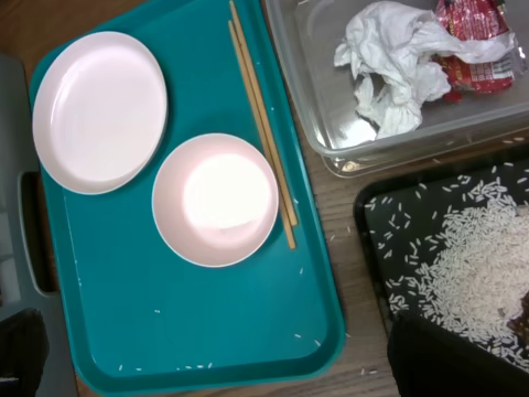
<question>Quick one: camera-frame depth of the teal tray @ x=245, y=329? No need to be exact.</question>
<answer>About 35 centimeters from the camera.</answer>
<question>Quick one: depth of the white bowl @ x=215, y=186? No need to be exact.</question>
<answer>About 37 centimeters from the camera.</answer>
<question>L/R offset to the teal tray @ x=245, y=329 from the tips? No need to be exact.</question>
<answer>It comes to 3 centimeters to the right.</answer>
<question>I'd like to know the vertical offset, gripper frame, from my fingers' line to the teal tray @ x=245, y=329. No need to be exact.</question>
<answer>A correction of 19 centimeters down.</answer>
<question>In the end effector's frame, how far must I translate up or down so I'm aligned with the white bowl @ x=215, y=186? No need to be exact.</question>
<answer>The gripper should go 7 centimeters down.</answer>
